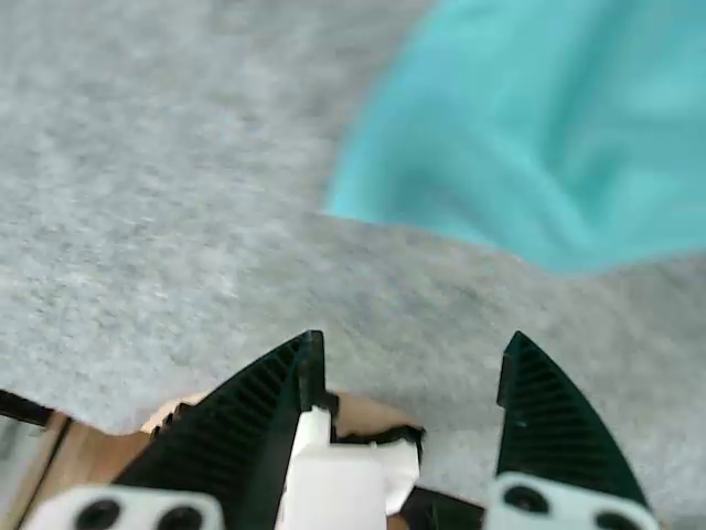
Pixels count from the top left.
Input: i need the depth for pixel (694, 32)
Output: 11.5cm
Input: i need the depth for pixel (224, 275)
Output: 17.1cm
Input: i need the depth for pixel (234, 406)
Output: 10.0cm
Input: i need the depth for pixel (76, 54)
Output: 12.0cm
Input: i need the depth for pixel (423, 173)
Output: 14.3cm
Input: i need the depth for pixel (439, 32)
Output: 11.6cm
